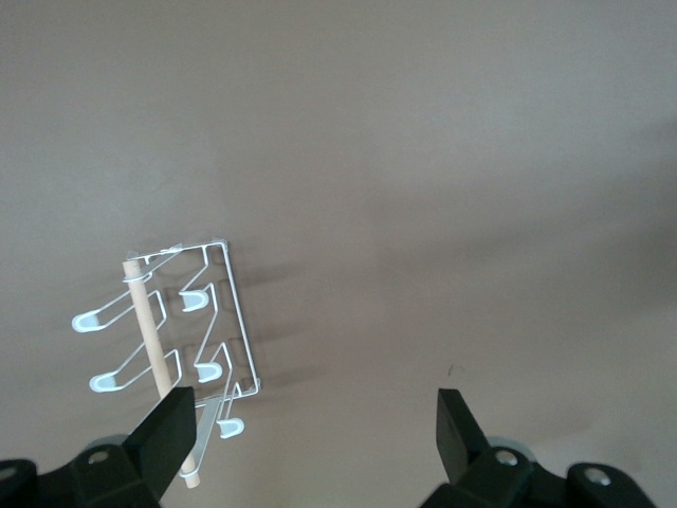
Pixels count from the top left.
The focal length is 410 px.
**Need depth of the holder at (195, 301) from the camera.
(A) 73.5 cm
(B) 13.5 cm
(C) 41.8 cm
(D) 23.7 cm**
(C) 41.8 cm

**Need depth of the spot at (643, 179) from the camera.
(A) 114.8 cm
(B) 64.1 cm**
(B) 64.1 cm

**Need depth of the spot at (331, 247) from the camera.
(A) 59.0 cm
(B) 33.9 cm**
(A) 59.0 cm

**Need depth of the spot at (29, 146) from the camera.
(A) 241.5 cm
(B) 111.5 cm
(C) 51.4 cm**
(C) 51.4 cm

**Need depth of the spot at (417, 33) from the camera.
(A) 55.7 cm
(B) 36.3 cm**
(A) 55.7 cm

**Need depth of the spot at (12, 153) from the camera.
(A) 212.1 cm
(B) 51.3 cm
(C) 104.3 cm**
(B) 51.3 cm

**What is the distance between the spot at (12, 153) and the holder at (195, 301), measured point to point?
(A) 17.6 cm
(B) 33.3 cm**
(B) 33.3 cm

